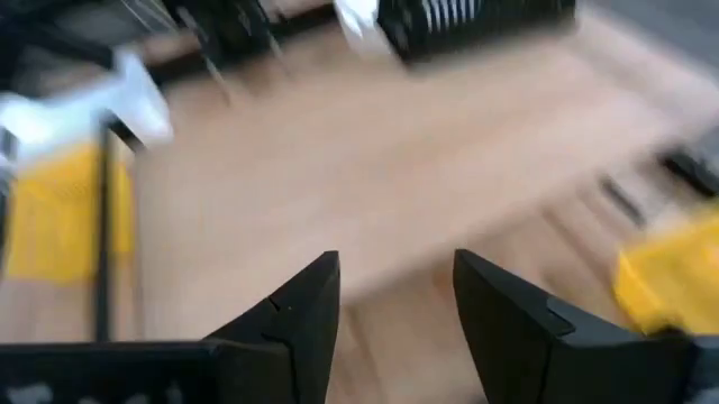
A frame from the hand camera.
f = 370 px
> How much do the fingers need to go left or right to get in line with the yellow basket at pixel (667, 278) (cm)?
26 centimetres right
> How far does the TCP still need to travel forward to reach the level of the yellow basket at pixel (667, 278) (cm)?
About 18 centimetres
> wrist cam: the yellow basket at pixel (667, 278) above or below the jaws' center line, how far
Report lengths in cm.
12 centimetres down
